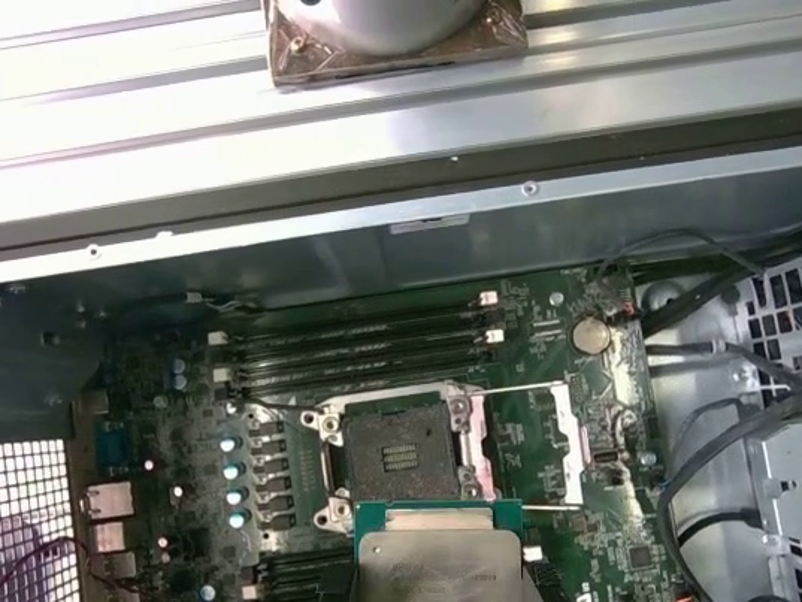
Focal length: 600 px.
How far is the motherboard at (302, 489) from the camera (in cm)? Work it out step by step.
True size ~ 30.4 cm
Edges: (85, 512), (662, 452)
Apparent size = sqrt((662 - 85)**2 + (512 - 452)**2) = 580 px
Distance from the camera = focal length * true size / apparent size = 600 * 30.4 / 580 = 31.4 cm
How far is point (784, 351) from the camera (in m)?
0.304
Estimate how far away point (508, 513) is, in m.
0.166
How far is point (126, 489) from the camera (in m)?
0.298
